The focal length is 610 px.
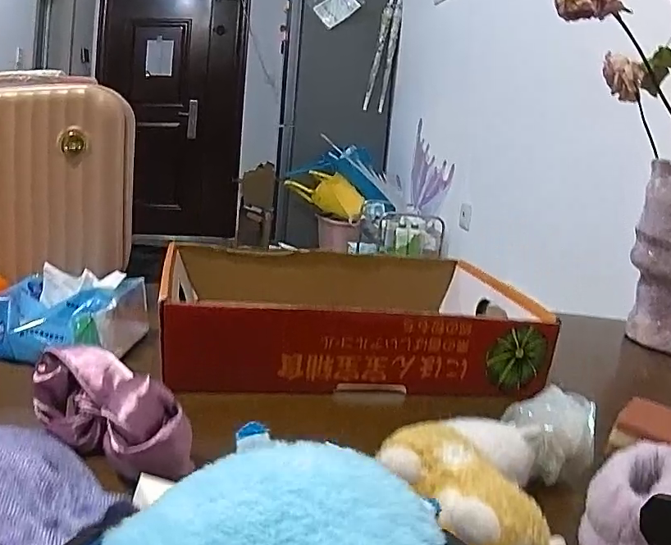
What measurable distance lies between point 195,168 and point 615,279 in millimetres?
4082

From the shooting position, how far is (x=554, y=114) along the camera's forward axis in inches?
59.94

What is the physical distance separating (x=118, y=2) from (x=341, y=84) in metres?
2.450

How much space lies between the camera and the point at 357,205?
107.45 inches

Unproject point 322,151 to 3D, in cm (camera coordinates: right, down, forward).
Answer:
(-5.8, -64.0, 318.9)

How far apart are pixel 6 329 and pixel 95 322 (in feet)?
0.262

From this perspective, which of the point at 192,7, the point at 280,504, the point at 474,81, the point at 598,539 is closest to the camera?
the point at 280,504

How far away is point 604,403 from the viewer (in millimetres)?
527

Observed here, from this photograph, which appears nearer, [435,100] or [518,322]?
[518,322]

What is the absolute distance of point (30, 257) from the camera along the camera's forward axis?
0.576 meters

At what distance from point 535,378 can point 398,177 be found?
253.4 cm

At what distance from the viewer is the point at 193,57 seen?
4622 millimetres

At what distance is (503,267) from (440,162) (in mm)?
752

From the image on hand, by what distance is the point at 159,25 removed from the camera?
177.47 inches

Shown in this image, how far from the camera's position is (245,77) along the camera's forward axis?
186.07 inches

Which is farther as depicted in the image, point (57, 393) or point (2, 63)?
point (2, 63)

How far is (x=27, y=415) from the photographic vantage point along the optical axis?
38.0 cm

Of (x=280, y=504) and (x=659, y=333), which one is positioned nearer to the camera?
(x=280, y=504)

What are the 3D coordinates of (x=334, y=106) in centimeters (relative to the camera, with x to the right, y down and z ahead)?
(0.7, -87.6, 316.2)

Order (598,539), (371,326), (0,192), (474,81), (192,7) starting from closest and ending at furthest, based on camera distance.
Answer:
(598,539), (371,326), (0,192), (474,81), (192,7)

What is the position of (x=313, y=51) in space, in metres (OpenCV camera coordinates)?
(-0.090, -1.167, 3.077)

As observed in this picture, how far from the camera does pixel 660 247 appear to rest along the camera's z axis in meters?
0.708

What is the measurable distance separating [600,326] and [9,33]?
10.078 ft
